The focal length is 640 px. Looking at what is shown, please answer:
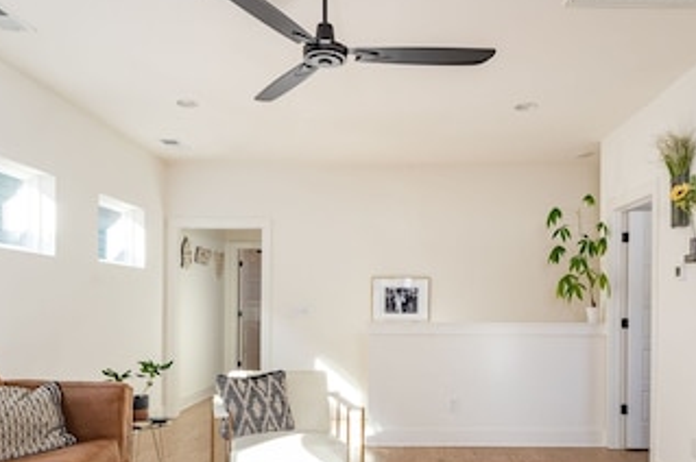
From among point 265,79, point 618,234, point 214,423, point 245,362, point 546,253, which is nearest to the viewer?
point 214,423

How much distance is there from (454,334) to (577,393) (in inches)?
45.3

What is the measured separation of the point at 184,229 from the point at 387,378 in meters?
2.79

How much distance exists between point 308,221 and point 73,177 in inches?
90.8

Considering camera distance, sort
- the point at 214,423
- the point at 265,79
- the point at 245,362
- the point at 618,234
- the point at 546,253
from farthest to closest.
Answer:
the point at 245,362
the point at 546,253
the point at 618,234
the point at 265,79
the point at 214,423

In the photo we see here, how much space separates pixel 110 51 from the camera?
397 cm

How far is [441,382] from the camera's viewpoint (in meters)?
5.30

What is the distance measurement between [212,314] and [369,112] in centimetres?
432

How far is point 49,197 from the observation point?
4757 mm

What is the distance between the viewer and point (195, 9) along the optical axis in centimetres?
338

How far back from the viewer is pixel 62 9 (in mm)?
3460

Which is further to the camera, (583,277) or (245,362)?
(245,362)

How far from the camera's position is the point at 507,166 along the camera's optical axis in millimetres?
6487

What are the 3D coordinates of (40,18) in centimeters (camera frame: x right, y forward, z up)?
(-154, 357, 105)

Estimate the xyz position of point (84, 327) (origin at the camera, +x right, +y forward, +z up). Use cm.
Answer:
(-200, 506, -77)

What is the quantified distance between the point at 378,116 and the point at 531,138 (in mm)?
1438

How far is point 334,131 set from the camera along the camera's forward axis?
5.45 meters

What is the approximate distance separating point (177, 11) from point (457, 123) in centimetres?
242

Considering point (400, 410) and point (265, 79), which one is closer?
point (265, 79)

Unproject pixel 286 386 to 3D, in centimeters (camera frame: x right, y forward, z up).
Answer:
(-39, 414, -103)

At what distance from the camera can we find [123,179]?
5.86 meters

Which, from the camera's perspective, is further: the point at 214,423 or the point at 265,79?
the point at 265,79

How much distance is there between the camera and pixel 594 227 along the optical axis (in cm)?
621
